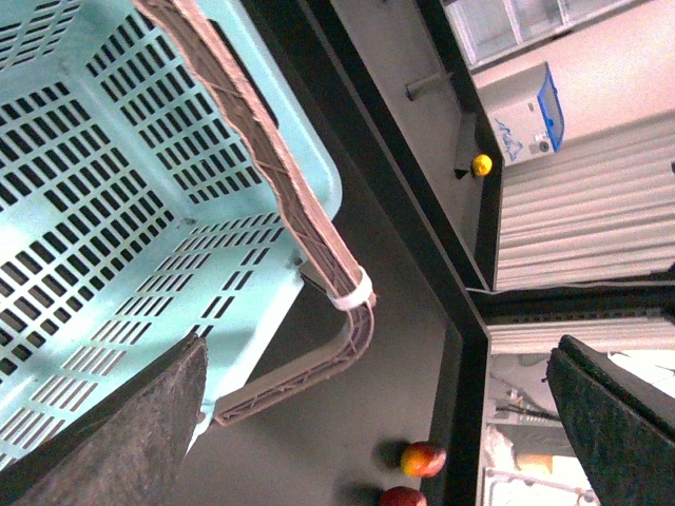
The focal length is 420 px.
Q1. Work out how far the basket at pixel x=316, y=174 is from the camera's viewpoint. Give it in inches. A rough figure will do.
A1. about 16in

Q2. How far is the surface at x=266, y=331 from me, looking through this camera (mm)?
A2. about 289mm

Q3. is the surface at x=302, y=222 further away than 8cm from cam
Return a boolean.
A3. true

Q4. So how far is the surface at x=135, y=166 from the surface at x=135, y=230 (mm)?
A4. about 71mm

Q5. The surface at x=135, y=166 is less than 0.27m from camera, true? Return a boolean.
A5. false

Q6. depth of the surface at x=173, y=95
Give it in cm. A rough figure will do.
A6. about 41cm

